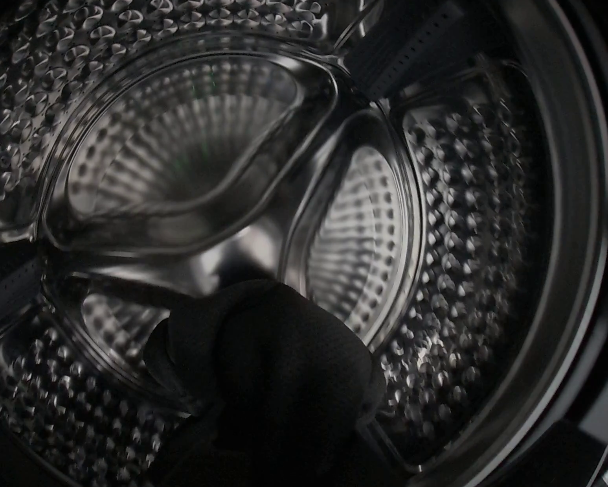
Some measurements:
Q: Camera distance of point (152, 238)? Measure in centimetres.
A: 12.8 centimetres
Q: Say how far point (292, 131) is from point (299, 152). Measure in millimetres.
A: 24 millimetres
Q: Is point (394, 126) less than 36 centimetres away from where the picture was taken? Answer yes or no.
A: yes
